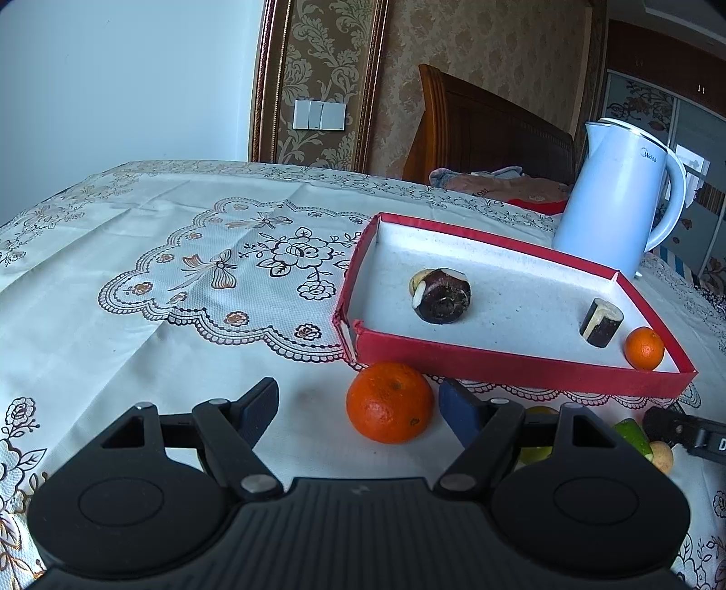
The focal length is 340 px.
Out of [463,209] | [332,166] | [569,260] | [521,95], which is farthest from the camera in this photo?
[521,95]

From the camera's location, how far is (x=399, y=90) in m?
1.075

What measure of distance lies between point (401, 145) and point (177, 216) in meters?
1.055

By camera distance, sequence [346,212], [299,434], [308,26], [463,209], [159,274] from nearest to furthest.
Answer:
[299,434] < [159,274] < [346,212] < [463,209] < [308,26]

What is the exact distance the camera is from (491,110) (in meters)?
1.299

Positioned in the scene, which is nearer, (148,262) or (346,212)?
(148,262)

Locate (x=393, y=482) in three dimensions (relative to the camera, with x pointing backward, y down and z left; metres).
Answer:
(-0.060, 0.035, -0.007)

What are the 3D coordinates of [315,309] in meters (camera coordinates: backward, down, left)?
(-0.252, 0.006, 0.033)

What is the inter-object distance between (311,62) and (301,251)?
2.602 feet

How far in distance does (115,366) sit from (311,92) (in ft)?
3.091

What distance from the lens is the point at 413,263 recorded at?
1.088ft

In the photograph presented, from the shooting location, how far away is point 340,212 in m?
0.439

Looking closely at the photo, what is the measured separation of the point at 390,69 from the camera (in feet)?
3.293

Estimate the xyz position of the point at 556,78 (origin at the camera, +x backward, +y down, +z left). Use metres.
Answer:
(-1.651, -1.526, -1.353)

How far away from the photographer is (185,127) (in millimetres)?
758

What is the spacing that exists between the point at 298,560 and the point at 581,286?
421mm

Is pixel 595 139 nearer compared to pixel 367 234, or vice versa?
pixel 367 234

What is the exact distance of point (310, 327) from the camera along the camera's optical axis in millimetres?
234

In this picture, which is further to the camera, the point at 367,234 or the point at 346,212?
the point at 346,212

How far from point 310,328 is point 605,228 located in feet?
1.381

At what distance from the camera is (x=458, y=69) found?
1172 millimetres

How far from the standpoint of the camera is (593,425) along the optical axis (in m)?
0.073

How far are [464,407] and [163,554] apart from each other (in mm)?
100
